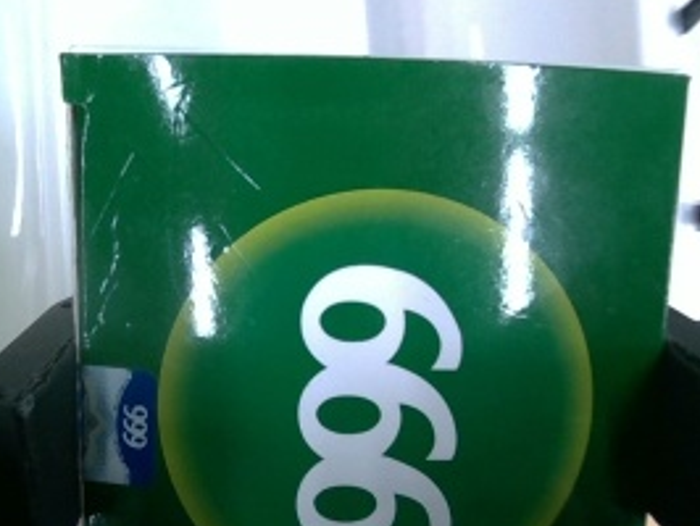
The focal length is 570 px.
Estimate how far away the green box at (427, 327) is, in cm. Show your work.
Actual size ≈ 7.3 cm
Edges: (81, 326), (662, 329)
Apparent size = √((662 − 81)² + (329 − 326)²) = 581 px
Depth = focal length × actual size ÷ apparent size = 570 × 7.3 ÷ 581 = 7.2 cm
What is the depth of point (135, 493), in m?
0.07
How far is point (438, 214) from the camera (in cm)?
6.8
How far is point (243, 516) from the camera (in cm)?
7.4
